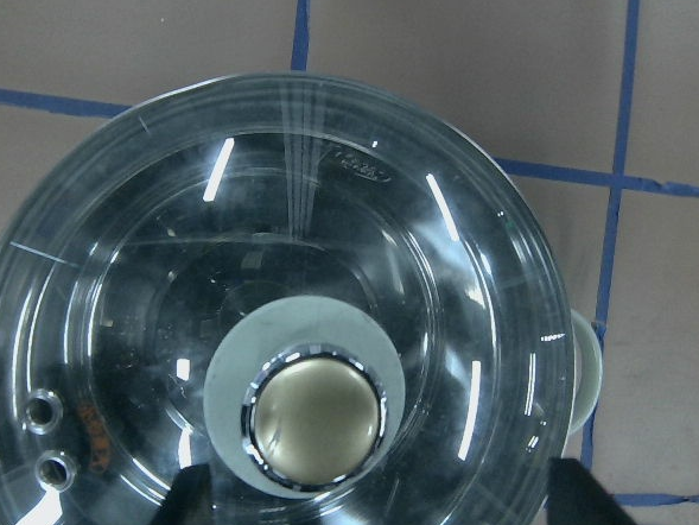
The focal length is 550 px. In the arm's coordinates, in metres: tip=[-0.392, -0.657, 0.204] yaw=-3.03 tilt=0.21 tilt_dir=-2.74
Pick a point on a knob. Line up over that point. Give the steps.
Knob: pixel (315, 419)
Spot straight below the gripper: (371, 467)
Error right in the picture ≈ -0.017 m
Error up in the picture ≈ 0.016 m
Picture right, in the arm's axes = (cos(yaw), sin(yaw)) = (cos(-3.03), sin(-3.03)) = (-0.994, -0.111)
Picture up, in the arm's axes = (-sin(yaw), cos(yaw)) = (0.111, -0.994)
Move = error right * picture right + error up * picture up = -0.017 * (-0.994, -0.111) + 0.016 * (0.111, -0.994) = (0.019, -0.014) m
Target = tip + move = (-0.392, -0.657) + (0.019, -0.014) = (-0.373, -0.671) m
Length of the move = sqrt(0.019^2 + (-0.014)^2) = 0.024 m
Already lined up (within 0.02 m)? 0.024 >= 0.02, so no
